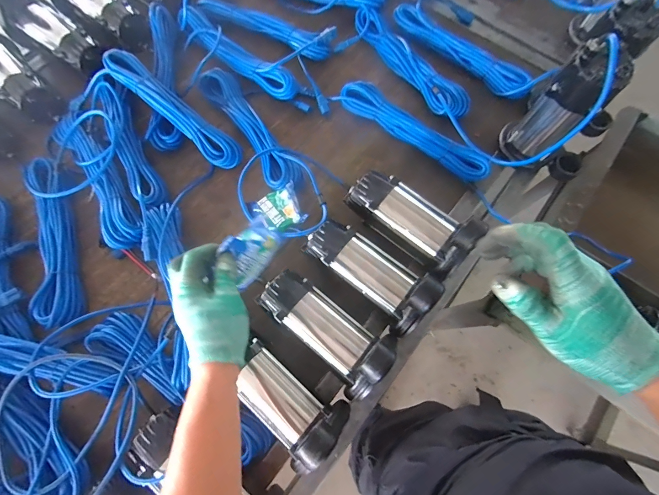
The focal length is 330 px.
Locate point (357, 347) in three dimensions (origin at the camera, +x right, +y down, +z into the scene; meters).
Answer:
(0.045, 0.164, 0.544)

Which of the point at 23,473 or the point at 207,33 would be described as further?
the point at 207,33

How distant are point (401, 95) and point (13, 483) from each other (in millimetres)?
1017

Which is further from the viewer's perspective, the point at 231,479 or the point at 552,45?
the point at 552,45

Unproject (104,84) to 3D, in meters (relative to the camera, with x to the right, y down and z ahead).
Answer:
(-0.473, -0.342, 0.682)

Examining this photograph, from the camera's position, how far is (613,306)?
255 millimetres

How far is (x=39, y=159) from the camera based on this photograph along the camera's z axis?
2.167 ft

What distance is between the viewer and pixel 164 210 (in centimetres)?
63.6

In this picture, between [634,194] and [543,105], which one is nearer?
[543,105]

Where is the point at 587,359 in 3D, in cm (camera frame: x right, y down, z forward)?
(20.3, 8.9, 26.5)

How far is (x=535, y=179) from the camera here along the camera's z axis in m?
0.715

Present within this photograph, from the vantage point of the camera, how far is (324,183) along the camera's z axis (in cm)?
69.2

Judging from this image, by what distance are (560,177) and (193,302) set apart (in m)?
0.745

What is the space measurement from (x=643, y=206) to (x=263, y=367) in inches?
41.68

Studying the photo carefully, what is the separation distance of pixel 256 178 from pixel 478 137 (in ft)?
1.702

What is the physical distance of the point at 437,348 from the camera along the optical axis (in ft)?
4.365

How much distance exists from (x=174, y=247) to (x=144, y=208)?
0.102 meters

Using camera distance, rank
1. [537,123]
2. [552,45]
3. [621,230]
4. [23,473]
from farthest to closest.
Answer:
1. [621,230]
2. [552,45]
3. [537,123]
4. [23,473]

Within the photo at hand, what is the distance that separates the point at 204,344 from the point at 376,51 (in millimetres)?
772

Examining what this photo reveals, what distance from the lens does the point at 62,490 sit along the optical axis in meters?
0.481

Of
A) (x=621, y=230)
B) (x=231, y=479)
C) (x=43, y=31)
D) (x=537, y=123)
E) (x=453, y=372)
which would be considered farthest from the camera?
(x=453, y=372)

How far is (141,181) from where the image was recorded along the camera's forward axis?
0.649m

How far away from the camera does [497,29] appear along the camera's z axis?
854mm
